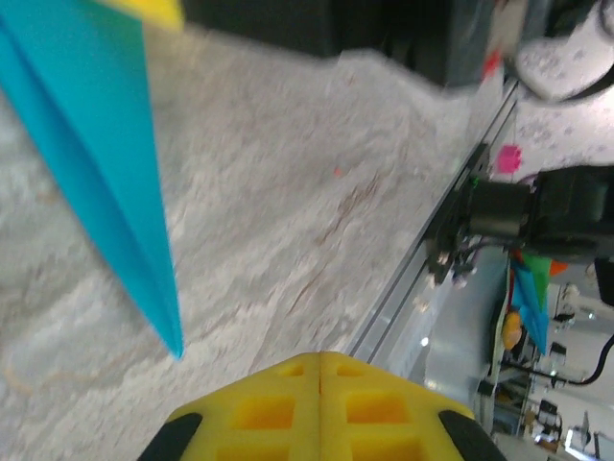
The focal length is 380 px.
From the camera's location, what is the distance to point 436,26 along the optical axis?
0.238 ft

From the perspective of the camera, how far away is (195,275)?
0.14m

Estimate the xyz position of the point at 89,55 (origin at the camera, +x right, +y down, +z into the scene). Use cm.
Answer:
(-5.8, -4.6, 9.7)

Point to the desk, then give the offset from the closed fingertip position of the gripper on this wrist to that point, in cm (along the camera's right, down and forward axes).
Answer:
[289,192], offset (-1.2, -5.3, 8.4)

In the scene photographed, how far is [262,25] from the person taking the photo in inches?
3.21

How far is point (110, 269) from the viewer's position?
114 millimetres

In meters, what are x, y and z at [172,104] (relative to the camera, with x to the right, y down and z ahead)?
(-0.045, -0.041, 0.122)

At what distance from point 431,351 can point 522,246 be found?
146 mm

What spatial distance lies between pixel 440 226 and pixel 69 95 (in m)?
0.32

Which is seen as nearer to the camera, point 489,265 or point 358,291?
point 358,291

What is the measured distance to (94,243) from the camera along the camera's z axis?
0.356ft

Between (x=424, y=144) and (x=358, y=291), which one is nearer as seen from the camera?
(x=358, y=291)

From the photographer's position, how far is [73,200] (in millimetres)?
101

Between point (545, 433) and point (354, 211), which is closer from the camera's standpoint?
point (354, 211)

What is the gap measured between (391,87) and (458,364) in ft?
1.43

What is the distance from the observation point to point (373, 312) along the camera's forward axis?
0.905ft

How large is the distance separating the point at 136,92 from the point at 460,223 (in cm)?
34.7

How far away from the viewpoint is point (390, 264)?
29.0 centimetres
